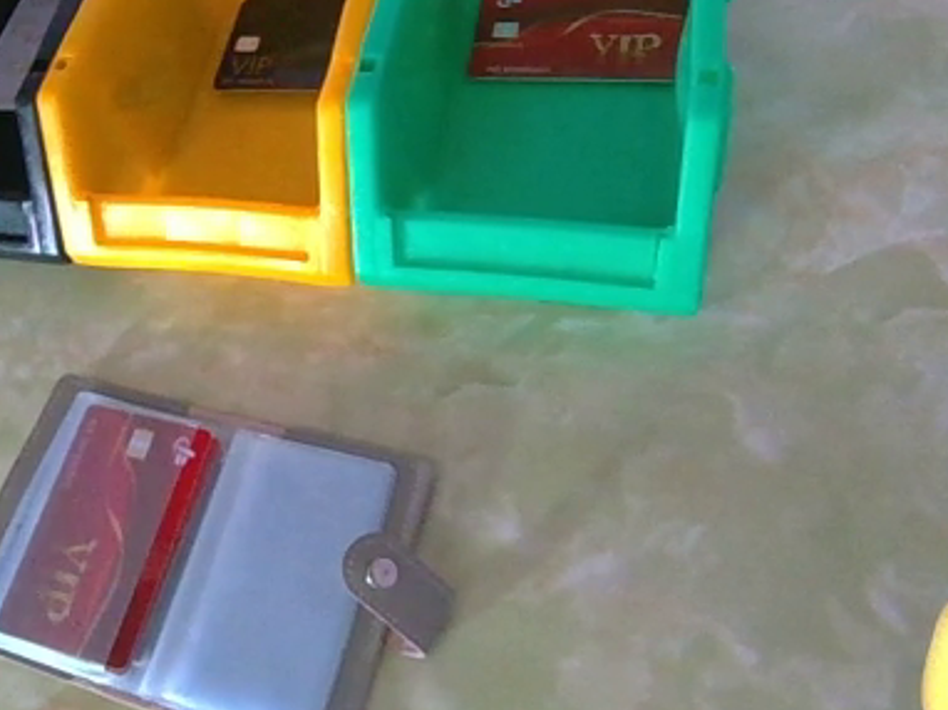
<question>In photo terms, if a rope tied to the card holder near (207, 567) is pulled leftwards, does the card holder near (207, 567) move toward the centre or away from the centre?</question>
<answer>Away from the centre.</answer>
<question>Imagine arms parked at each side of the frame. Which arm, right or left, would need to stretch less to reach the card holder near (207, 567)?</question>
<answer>Left.</answer>
